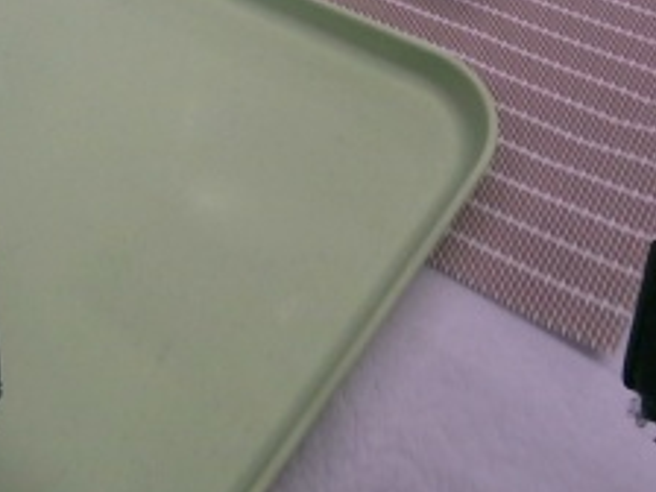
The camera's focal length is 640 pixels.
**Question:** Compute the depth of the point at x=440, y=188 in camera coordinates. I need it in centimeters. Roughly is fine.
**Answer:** 20

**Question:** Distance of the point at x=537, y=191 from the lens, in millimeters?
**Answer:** 200

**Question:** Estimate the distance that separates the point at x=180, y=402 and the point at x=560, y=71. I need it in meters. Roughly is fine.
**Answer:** 0.16

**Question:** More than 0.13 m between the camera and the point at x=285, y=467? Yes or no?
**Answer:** Yes.

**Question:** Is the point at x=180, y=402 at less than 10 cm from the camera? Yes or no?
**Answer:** No.

